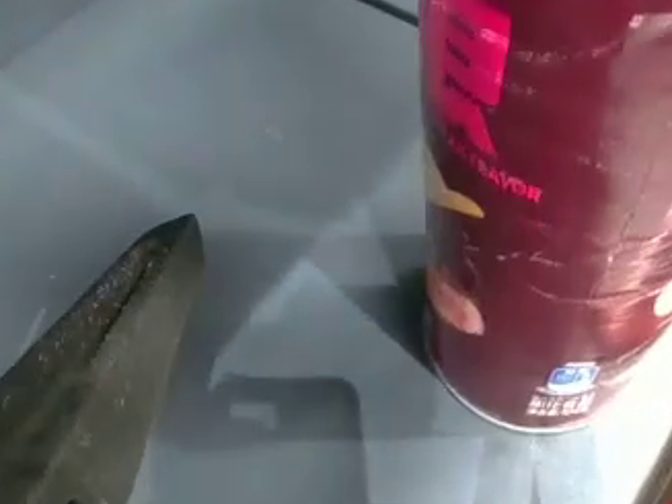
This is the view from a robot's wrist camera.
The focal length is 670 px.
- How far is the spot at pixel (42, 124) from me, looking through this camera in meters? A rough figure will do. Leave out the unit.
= 0.28
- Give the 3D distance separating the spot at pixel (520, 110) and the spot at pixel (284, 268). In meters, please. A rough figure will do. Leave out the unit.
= 0.14
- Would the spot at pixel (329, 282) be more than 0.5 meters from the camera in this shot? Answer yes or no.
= no
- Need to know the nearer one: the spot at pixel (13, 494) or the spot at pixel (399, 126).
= spot at pixel (13, 494)
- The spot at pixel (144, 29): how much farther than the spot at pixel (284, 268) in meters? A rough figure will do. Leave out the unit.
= 0.07
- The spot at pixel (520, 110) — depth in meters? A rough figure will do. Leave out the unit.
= 0.10
